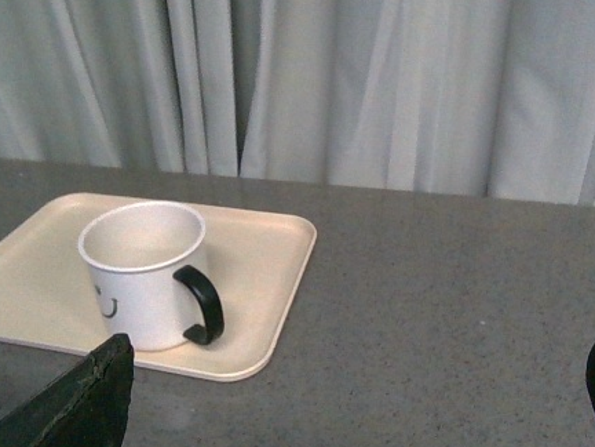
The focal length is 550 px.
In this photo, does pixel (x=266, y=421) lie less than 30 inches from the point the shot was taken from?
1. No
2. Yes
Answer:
2
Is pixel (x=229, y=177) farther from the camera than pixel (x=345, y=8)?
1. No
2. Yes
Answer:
2
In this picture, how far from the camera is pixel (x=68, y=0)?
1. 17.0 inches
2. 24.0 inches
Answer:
2
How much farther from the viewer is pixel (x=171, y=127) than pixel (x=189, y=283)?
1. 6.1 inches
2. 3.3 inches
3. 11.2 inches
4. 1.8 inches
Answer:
3
